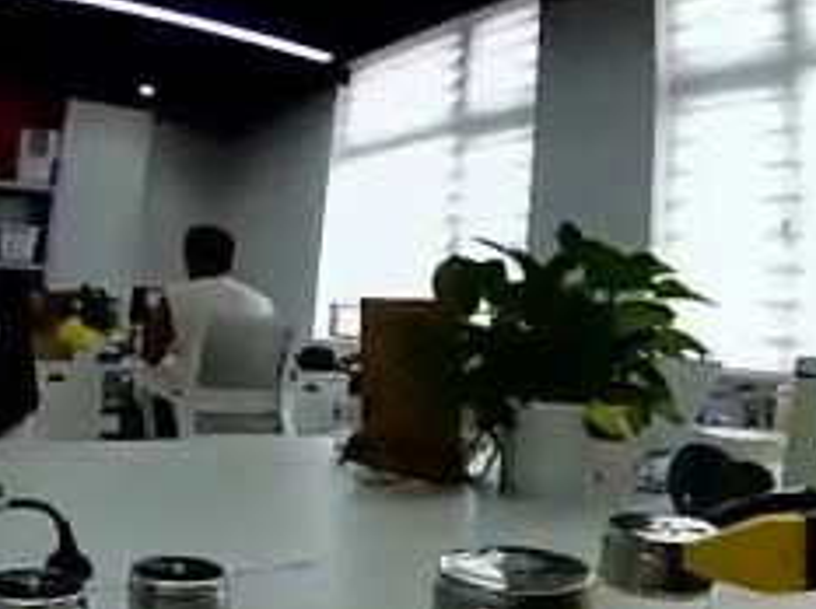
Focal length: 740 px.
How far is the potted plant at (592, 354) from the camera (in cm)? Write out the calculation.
Actual size ≈ 29.9 cm
Edges: (462, 391), (681, 329)
Apparent size = √((681 - 462)² + (391 - 329)²) = 228 px
Distance from the camera = focal length × actual size / apparent size = 740 × 29.9 / 228 = 97.0 cm
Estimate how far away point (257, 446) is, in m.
1.205
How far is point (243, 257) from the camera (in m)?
5.150
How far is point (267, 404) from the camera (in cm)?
273.4
